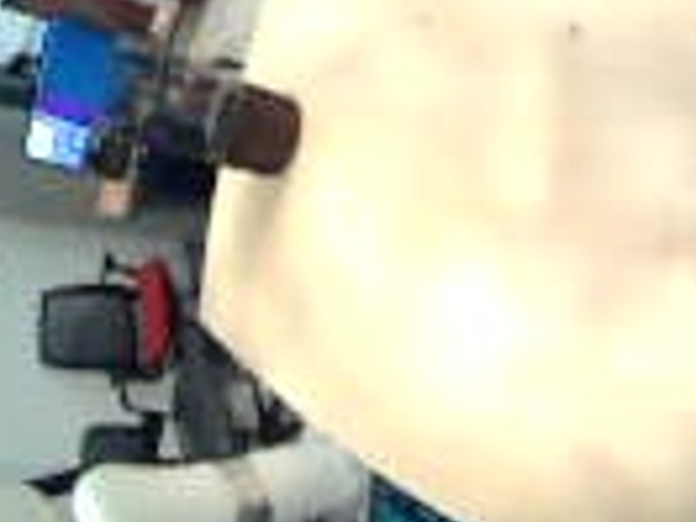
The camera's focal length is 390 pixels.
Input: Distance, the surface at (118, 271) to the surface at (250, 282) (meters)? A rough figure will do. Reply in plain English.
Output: The actual distance between the surface at (118, 271) and the surface at (250, 282) is close to 1.82 m.
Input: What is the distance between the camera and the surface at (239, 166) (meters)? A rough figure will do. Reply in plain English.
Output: Seen from the camera, the surface at (239, 166) lies at a depth of 0.52 m.
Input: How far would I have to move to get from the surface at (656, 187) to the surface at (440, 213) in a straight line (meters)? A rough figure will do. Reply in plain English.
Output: Measured in 3D, the distance from the surface at (656, 187) to the surface at (440, 213) is 0.18 m.
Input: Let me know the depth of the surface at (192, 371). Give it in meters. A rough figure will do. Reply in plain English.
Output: The surface at (192, 371) appears at a camera distance of 1.51 m.
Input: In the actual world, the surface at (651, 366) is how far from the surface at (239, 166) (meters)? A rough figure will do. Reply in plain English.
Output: In the real scene, the surface at (651, 366) and the surface at (239, 166) are separated by 0.50 m, point to point.
